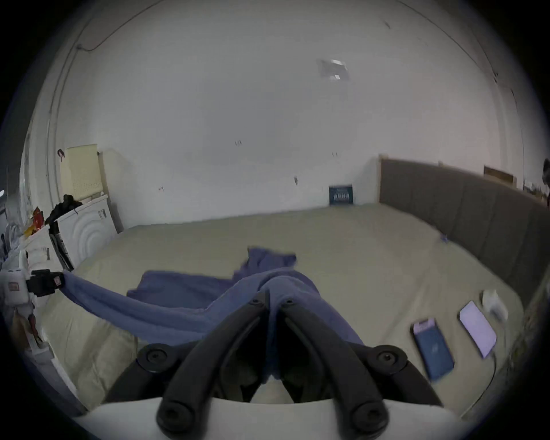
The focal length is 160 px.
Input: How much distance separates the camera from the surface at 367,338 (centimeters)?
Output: Looks like 22.9 cm.
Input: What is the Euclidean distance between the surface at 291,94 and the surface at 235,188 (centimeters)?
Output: Roughly 70.7 cm.
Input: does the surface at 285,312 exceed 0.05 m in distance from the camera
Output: Yep.
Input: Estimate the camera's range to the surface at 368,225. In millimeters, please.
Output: About 662 mm from the camera.
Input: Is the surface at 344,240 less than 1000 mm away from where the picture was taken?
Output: Yep.
